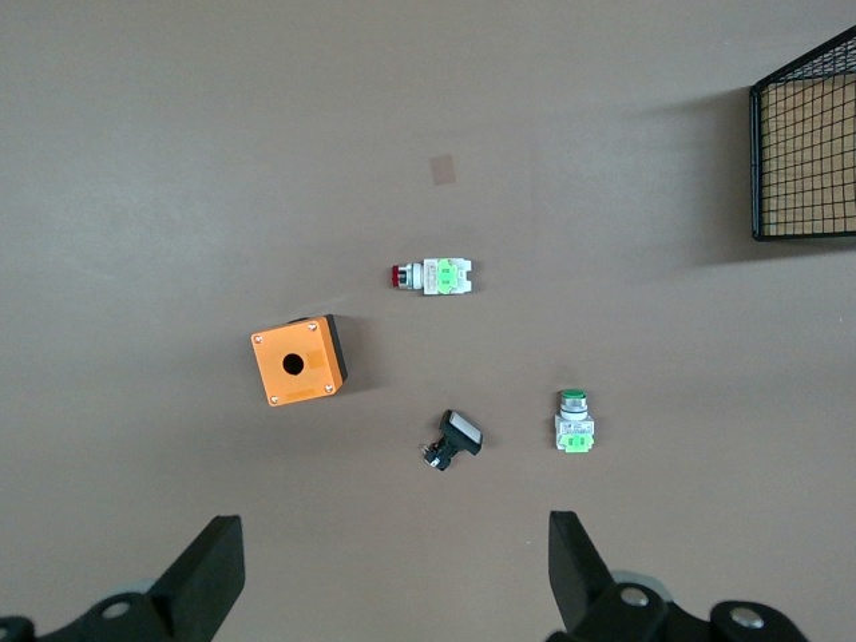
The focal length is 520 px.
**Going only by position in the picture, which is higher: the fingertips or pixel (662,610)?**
The fingertips

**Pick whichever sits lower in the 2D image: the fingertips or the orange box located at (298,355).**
The fingertips

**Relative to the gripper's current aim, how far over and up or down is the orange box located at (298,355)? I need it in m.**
Left 0.124m / up 0.003m

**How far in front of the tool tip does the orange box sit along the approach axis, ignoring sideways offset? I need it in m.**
0.358m

